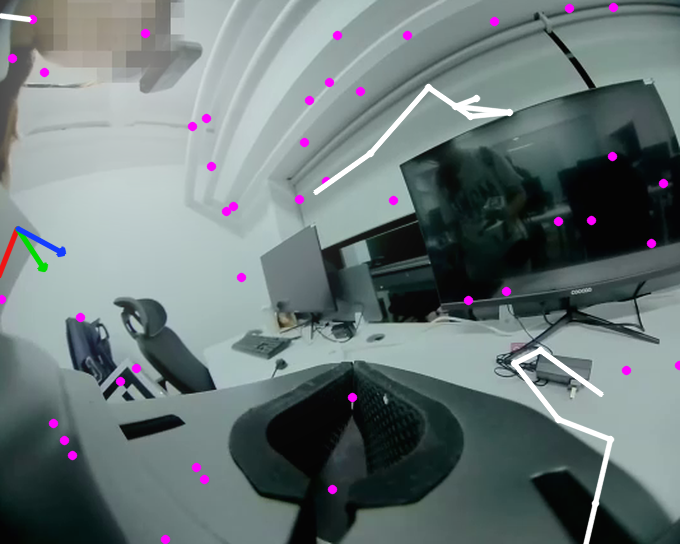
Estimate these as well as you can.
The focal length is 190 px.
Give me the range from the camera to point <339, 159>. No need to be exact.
41 inches, roughly.
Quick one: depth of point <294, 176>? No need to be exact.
I'd say 52 inches.
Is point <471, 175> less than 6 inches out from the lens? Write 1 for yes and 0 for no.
0
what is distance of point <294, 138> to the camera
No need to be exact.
About 38 inches from the camera.
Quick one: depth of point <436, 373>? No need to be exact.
The camera is 14 inches from point <436, 373>.
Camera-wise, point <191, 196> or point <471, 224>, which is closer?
Point <471, 224> is nearer.
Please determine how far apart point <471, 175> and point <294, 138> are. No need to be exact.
I'd say 40 inches.
